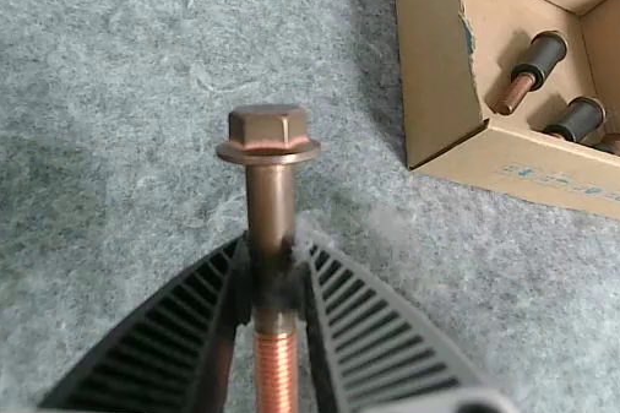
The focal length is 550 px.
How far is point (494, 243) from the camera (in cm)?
25.6
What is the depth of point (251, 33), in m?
0.243
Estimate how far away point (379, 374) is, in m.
0.083
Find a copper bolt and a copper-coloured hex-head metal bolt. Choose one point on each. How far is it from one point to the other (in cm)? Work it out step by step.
Copper bolt: pixel (525, 82), depth ≈ 29.6 cm
Copper-coloured hex-head metal bolt: pixel (545, 49), depth ≈ 30.8 cm
Difference in the image plane ≈ 2.6 cm
Depth difference = 30.8 - 29.6 = 1.2 cm
Distance = √(difference in the image plane² + depth difference²) = √(2.6² + 1.2²) = 2.9 cm
